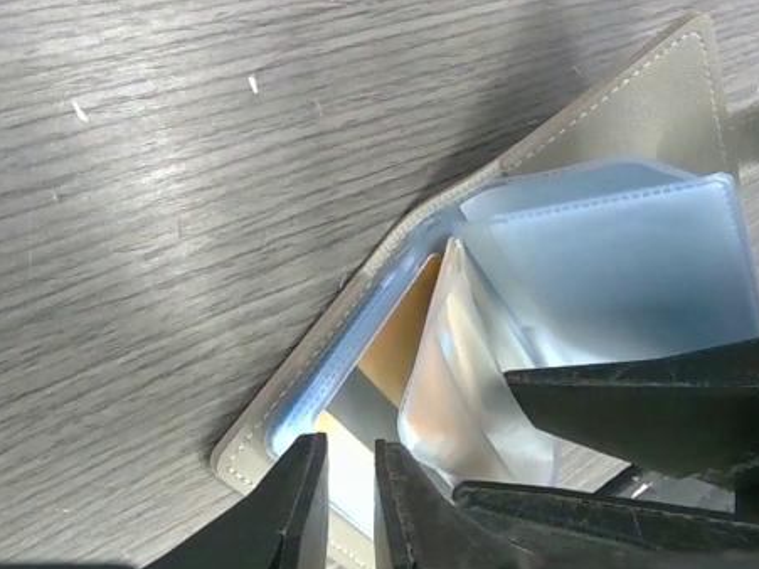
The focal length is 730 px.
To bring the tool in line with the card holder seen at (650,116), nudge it right.
